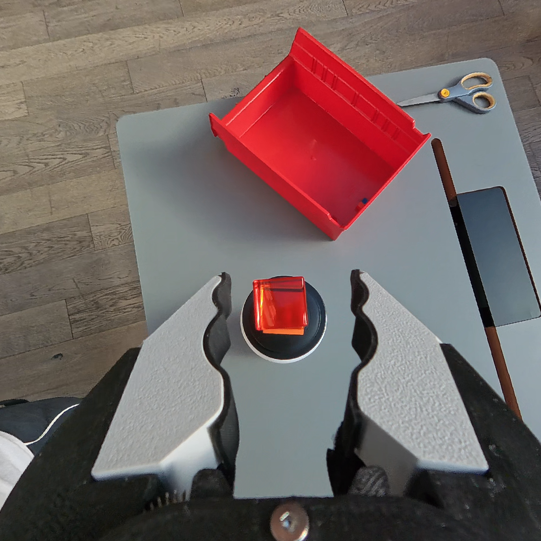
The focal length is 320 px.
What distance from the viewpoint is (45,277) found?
1.360 m

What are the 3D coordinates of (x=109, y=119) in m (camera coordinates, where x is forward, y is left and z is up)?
(1.521, 0.685, 0.640)

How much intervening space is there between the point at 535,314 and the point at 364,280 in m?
0.609

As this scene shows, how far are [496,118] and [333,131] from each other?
1.067 feet

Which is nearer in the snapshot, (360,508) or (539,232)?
(360,508)

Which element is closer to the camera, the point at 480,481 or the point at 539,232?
the point at 480,481

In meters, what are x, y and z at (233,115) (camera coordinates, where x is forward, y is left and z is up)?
(0.582, 0.057, 0.260)

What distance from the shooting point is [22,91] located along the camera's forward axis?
156.3 cm

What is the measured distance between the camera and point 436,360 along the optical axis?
0.265 ft

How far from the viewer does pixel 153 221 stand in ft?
1.966

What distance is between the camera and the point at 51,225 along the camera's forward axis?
4.631ft

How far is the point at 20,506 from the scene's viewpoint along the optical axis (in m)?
0.056

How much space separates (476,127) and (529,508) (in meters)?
0.747

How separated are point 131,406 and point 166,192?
0.582 metres

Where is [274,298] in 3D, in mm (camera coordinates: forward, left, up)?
(152, -3, -14)

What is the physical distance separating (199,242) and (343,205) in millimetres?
270

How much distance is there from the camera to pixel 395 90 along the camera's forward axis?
644mm

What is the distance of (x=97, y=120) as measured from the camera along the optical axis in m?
1.521

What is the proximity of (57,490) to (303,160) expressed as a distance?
2.023ft

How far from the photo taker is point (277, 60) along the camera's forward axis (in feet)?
5.161
